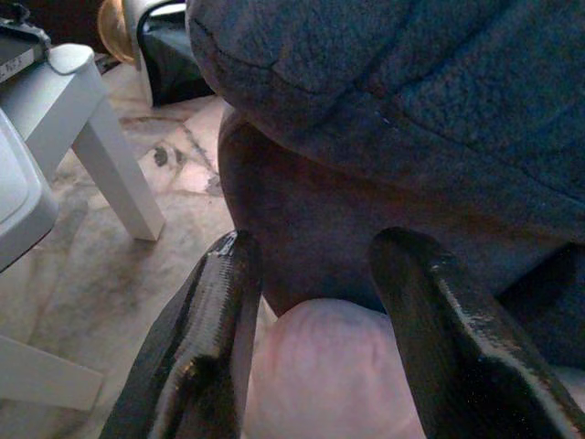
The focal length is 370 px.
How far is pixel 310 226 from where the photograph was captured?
229mm

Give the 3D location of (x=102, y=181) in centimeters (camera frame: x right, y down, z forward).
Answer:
(-28.8, -5.5, 54.1)

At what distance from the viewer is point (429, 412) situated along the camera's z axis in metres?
0.070

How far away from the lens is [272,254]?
0.913 feet

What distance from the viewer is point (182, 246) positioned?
700 millimetres

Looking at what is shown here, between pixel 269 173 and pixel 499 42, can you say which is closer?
pixel 499 42

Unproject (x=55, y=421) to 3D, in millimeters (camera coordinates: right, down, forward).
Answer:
(-351, 294, 530)

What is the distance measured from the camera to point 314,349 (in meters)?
0.266

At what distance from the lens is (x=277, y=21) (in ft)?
0.318

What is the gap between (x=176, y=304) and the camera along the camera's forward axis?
6.7 cm

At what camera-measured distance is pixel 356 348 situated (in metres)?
0.264

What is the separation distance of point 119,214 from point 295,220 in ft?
1.647

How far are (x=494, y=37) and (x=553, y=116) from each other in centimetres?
2.9

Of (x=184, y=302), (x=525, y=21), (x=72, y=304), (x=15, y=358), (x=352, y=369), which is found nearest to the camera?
(x=184, y=302)

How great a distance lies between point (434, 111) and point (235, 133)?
109mm

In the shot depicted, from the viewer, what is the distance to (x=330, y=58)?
0.098 meters

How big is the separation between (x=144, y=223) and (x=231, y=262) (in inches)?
24.74

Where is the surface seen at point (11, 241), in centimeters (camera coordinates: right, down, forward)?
(-19.9, 1.6, 25.4)

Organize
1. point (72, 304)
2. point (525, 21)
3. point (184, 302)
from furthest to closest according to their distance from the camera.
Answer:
point (72, 304) → point (525, 21) → point (184, 302)

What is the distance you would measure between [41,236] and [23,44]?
223mm

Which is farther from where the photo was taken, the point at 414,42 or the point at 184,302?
the point at 414,42

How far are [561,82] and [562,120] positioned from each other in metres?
0.011

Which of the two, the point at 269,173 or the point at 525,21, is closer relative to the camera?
the point at 525,21
